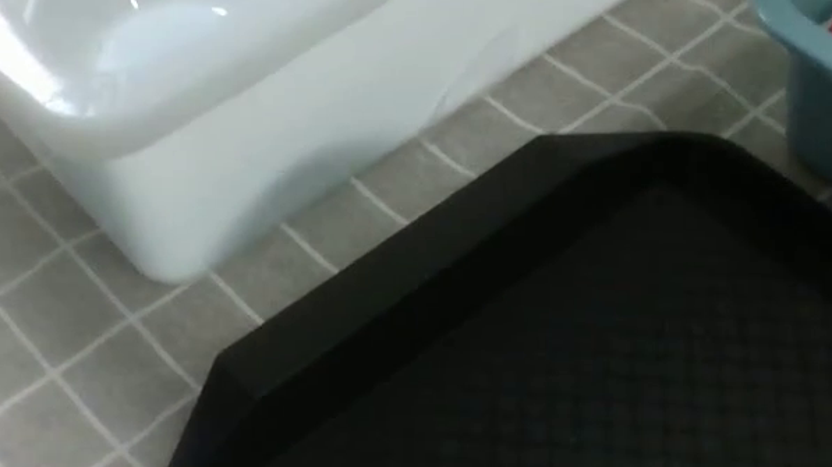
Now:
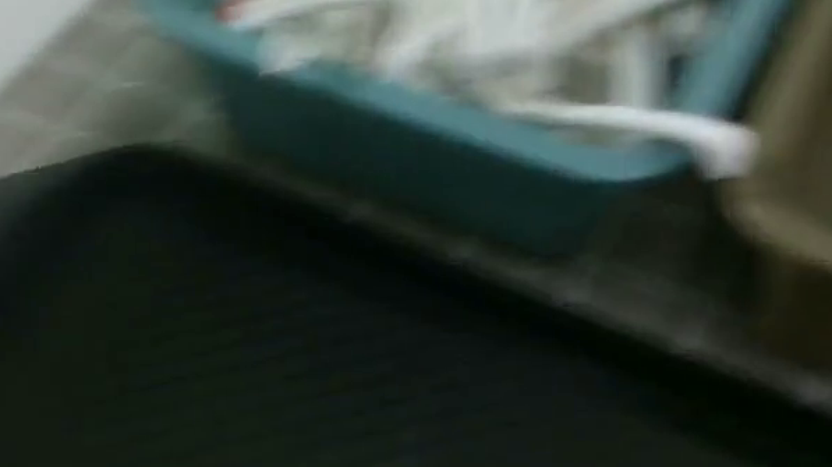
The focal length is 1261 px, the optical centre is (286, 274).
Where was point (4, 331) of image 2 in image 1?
[532, 282]
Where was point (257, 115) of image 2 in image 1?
out of view
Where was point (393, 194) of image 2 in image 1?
out of view
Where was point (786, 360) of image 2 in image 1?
out of view
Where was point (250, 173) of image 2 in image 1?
[803, 192]
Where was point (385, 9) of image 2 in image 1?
out of view
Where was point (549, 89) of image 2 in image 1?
out of view
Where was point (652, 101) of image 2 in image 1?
out of view
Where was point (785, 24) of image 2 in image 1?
out of view
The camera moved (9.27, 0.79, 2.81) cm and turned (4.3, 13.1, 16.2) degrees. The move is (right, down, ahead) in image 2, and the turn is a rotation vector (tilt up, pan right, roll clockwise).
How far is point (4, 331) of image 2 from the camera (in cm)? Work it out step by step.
In image 1: (532, 282)
Lens distortion: small
Corrected for the turn = (532, 282) rotated by (-4.3, -13.1, -16.2) degrees = (250, 347)
Shift in x = 250 − 4 = 246 px
Pixels from centre = 250 − 286 = -36 px
Depth = (focal length × move right − pixels from centre × move ahead) / shift = (1261 × 9.27 − (-36) × 2.81) / 246 = (11689.47 − (-101.16)) / 246 = 11790.63 / 246 = 47.9 cm
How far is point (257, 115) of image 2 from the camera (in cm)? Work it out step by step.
In image 1: out of view, so can't triangulate
Depth by eye ≈ 51.3 cm
